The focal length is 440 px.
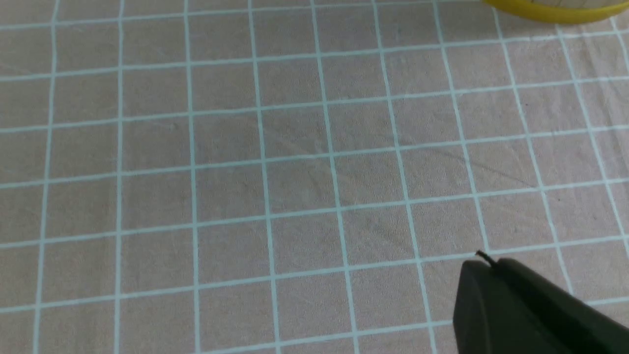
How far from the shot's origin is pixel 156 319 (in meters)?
0.273

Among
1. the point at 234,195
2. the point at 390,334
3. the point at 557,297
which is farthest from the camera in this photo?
the point at 234,195

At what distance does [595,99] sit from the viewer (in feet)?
1.082

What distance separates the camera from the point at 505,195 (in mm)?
305

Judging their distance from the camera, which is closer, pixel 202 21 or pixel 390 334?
pixel 390 334

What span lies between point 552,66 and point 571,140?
61 mm

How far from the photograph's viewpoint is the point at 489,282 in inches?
4.01

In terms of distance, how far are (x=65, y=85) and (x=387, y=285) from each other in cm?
26.3

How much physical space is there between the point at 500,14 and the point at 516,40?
2.5 cm

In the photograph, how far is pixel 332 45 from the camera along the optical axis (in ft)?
1.102

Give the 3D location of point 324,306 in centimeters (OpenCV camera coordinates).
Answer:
(0.4, 7.8, 27.9)

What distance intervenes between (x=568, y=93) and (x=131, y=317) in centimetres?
33.9

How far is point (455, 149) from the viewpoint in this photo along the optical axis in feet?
1.031

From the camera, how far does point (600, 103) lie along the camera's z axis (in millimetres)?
329

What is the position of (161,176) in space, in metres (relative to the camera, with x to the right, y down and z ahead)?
(-0.106, -0.004, 0.300)

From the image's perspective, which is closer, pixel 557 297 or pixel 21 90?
pixel 557 297

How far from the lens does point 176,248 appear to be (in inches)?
11.26

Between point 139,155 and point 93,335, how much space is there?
0.382ft

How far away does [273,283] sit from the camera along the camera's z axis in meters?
0.282

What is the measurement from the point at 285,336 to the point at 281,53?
0.200m

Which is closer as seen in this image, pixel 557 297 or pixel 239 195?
pixel 557 297

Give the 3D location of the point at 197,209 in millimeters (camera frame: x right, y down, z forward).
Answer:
(-80, 18, 294)

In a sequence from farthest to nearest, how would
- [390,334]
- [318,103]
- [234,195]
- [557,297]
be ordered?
1. [318,103]
2. [234,195]
3. [390,334]
4. [557,297]
